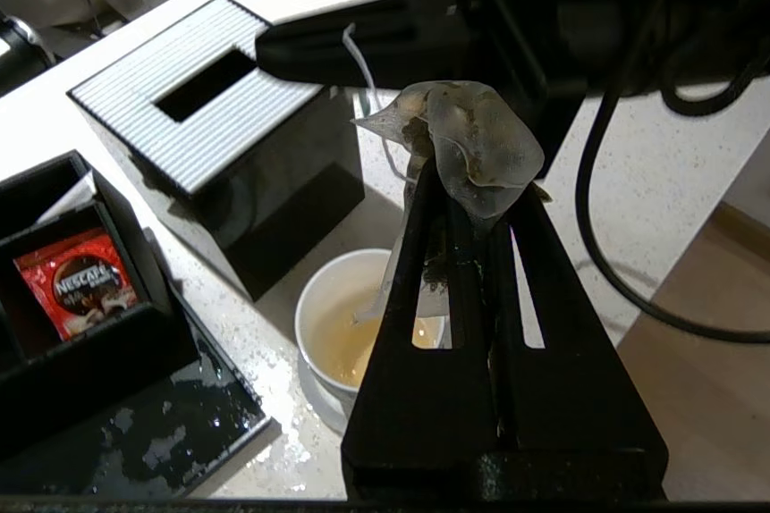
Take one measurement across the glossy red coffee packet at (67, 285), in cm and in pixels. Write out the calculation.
Actual size ≈ 6.2 cm
Edge pixels: (37, 301), (120, 259)
Size in the image = √((120 - 37)² + (301 - 259)²) = 93 px
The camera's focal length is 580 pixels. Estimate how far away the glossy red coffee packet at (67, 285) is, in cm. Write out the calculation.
Depth = focal length · actual size / size in the image = 580 · 6.2 / 93 = 38.7 cm
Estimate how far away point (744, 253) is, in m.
1.246
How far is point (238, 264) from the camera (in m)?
0.403
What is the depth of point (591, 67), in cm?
19.5
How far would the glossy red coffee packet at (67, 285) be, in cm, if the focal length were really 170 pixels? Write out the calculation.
Depth = focal length · actual size / size in the image = 170 · 6.2 / 93 = 11.3 cm
